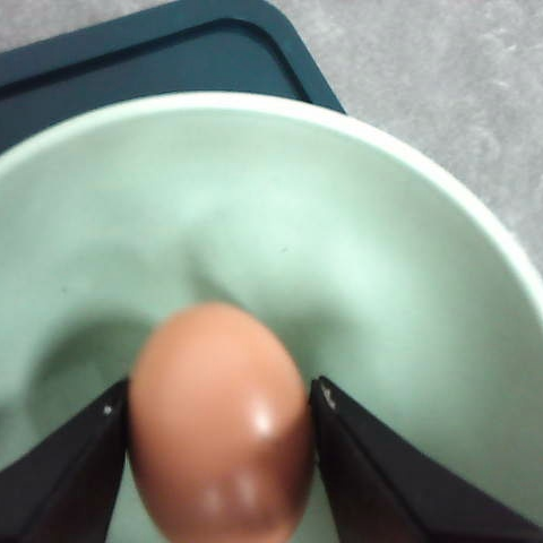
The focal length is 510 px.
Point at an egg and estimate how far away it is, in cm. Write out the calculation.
Position in the image: (221, 432)
Edge pixels: (129, 423), (310, 423)
Apparent size = 310 - 129 = 181 px
Physical size ≈ 3.8 cm
Depth = focal length · physical size / apparent size = 510 · 3.8 / 181 = 10.7 cm
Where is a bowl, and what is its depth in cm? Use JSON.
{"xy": [146, 208], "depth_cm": 12.5}
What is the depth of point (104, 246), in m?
0.12
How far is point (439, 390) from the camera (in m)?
0.13
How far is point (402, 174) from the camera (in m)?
0.12
